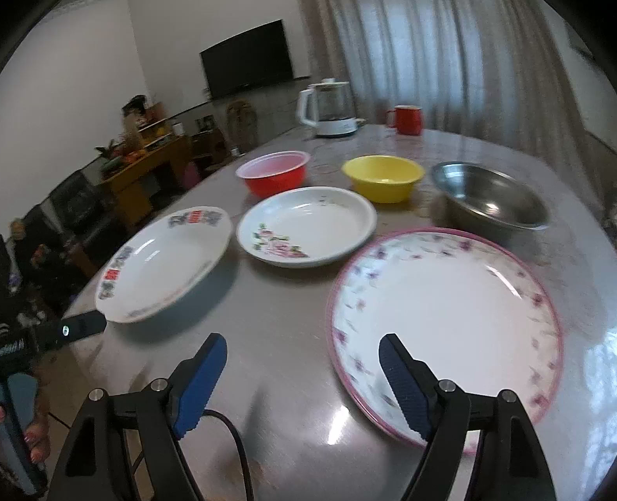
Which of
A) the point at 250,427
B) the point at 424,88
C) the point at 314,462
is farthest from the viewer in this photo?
the point at 424,88

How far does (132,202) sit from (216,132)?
117.6cm

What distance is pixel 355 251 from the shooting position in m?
0.25

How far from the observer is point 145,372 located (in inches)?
6.42

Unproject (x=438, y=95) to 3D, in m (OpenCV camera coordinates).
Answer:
(0.928, -1.132, 1.264)

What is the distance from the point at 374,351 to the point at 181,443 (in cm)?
16.3

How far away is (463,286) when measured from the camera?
0.611 ft

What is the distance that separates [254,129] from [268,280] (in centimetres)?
229.7

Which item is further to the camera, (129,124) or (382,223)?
(129,124)

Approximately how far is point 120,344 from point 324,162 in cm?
47.1

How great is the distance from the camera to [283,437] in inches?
4.76

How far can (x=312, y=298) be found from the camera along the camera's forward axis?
0.21m

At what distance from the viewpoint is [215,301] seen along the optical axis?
0.22 metres

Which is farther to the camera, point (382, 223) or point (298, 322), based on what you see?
point (382, 223)

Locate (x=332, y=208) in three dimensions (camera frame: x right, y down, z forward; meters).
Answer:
(0.030, -0.054, 0.307)

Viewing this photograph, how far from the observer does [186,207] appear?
0.42 metres

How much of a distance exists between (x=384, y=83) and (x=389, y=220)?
1.69m

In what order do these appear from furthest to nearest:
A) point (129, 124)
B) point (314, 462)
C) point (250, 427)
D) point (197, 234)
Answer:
point (129, 124) > point (197, 234) > point (250, 427) > point (314, 462)

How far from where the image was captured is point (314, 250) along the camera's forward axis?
25.4 centimetres

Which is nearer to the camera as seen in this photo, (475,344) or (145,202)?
(475,344)

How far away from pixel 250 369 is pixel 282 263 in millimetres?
96

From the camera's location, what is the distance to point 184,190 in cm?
266.1

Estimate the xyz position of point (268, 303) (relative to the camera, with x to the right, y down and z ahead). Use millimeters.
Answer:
(-37, 48, 213)
